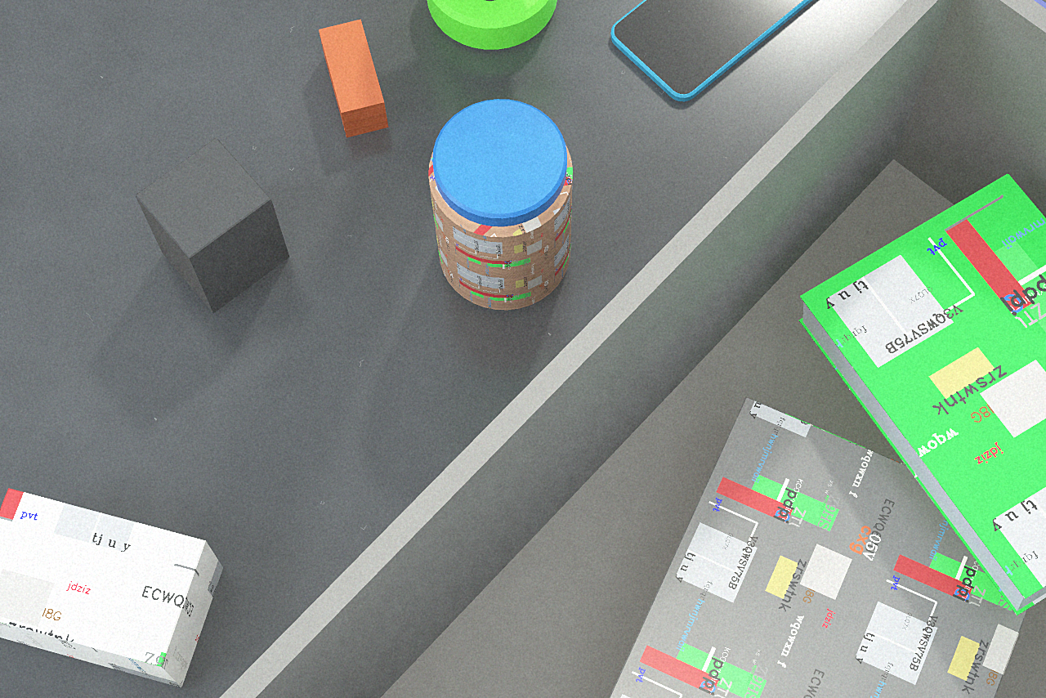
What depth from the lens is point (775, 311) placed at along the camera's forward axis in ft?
3.776

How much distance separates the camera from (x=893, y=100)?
1.068 m

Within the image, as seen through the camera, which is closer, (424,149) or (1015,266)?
(1015,266)

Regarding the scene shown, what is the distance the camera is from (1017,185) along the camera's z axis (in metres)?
1.063

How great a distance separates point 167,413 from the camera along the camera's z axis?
3.718 feet

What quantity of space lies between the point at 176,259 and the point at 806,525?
43.0cm

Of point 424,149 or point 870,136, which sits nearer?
point 870,136

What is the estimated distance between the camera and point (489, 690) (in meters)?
1.060

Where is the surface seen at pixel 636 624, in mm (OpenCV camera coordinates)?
(69, 167, 1074)

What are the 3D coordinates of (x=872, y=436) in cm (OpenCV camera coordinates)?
(22.1, 5.5, 111.8)

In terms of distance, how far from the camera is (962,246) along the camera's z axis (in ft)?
3.446

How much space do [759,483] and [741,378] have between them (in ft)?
0.340

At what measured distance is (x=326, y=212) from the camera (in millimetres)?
1186

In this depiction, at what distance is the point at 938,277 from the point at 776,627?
0.744 ft

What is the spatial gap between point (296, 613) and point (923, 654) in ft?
1.228

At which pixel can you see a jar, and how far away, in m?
(502, 203), 1.036 m

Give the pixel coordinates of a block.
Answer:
(354, 78)

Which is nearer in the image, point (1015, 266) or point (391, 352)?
point (1015, 266)

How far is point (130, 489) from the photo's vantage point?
1114 millimetres
